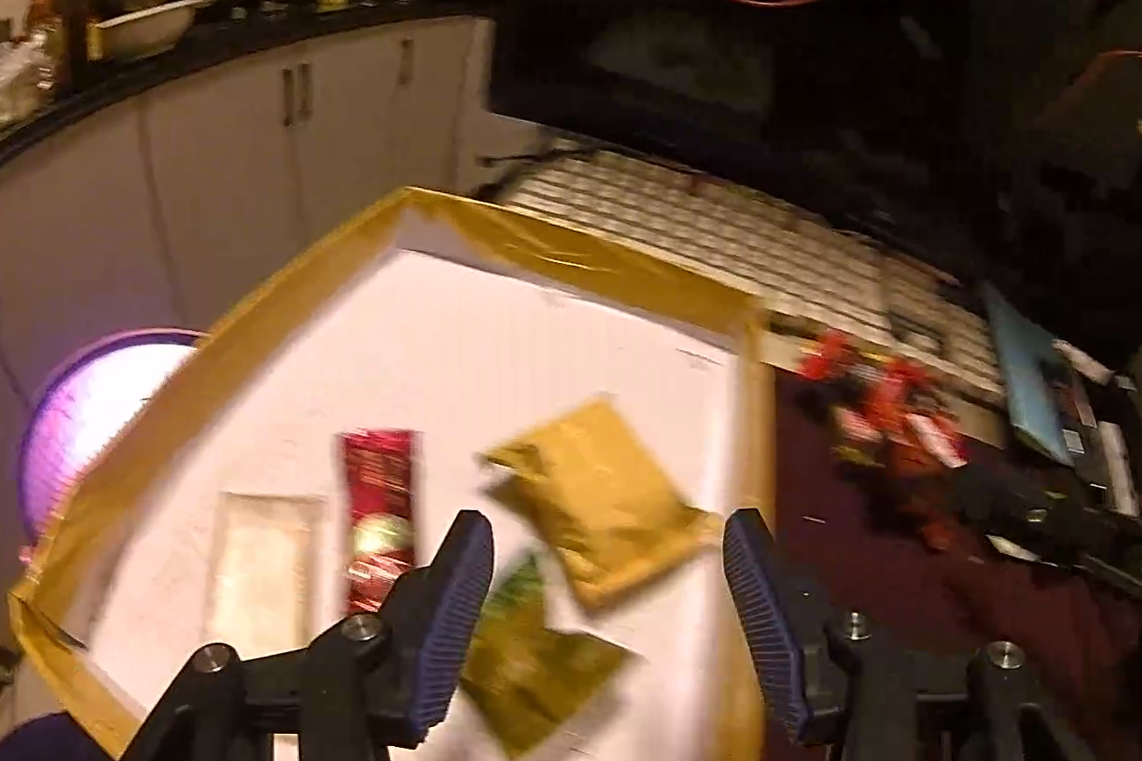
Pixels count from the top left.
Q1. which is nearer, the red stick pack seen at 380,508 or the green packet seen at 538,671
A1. The green packet

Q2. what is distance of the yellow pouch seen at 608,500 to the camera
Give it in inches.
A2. 7.6 in

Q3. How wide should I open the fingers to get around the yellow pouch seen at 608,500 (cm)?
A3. 7.4 cm

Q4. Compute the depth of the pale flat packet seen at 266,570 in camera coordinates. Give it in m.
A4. 0.151 m

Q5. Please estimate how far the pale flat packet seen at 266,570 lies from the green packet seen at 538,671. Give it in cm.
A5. 10.0 cm

